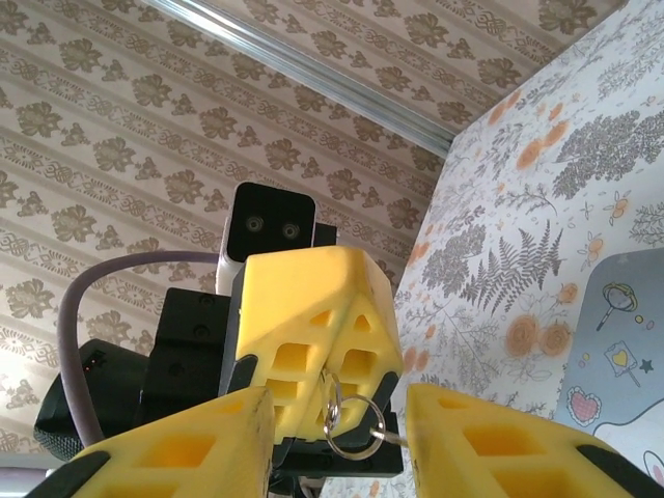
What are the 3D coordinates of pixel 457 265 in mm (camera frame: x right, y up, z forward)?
(163, -22, 543)

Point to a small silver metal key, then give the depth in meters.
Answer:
(333,396), 0.115 meters

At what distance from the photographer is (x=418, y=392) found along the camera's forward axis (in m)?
0.08

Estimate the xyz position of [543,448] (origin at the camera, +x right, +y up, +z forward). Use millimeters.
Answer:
(33, -31, 63)

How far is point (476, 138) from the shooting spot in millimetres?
674

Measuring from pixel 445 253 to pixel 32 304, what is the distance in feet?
2.22

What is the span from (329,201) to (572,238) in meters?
0.51

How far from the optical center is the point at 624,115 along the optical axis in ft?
1.18

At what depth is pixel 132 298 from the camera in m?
0.71

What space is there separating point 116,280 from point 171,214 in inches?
5.87

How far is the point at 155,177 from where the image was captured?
2.426ft

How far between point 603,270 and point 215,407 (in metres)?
0.21

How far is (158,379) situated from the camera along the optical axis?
149 mm

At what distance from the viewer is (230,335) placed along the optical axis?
13.0 cm

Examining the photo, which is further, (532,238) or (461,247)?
(461,247)

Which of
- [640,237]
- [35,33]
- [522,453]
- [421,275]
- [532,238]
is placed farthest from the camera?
[35,33]

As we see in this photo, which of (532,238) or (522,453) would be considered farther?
(532,238)

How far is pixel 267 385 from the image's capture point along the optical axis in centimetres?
11.8
